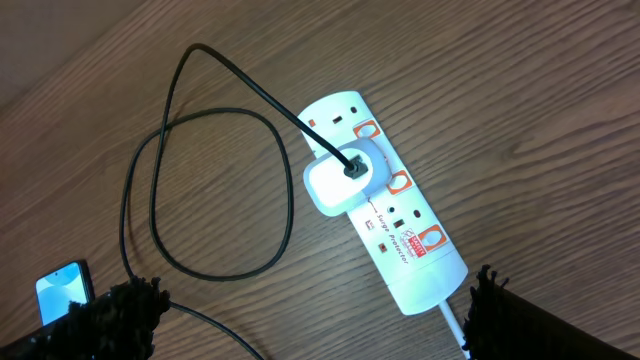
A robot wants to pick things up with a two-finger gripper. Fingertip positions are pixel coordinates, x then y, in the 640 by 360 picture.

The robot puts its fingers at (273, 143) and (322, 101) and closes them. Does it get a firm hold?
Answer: Yes

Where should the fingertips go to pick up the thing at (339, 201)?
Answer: [[268, 126], [305, 100]]

